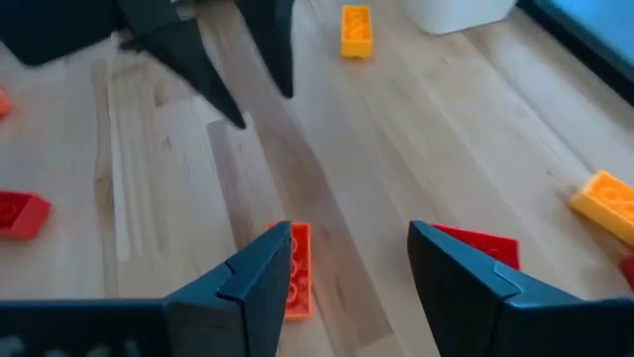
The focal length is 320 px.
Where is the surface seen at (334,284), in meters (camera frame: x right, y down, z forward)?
(0.008, 0.077, 0.239)

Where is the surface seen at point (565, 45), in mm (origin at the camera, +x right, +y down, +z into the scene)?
(290, -162, 382)

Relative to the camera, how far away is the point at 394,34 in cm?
38.7

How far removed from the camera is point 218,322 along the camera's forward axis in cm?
5.0

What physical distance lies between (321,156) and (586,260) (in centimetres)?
23.0

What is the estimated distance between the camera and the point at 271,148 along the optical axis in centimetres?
30.0

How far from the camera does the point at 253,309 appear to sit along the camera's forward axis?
0.066 metres

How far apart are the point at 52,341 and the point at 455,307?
74mm

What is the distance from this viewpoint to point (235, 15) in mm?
403

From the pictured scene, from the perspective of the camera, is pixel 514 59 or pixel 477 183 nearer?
pixel 477 183

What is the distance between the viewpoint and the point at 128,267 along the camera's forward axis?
24.4cm

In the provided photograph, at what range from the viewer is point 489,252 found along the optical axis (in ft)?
0.749

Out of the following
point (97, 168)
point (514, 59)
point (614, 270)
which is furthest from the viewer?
point (514, 59)

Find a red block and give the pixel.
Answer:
(478, 247)

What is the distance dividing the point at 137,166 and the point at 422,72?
0.304m

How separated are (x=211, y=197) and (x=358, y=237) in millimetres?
128

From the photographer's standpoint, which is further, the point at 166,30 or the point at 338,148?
the point at 338,148

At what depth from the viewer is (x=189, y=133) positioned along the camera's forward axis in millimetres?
309
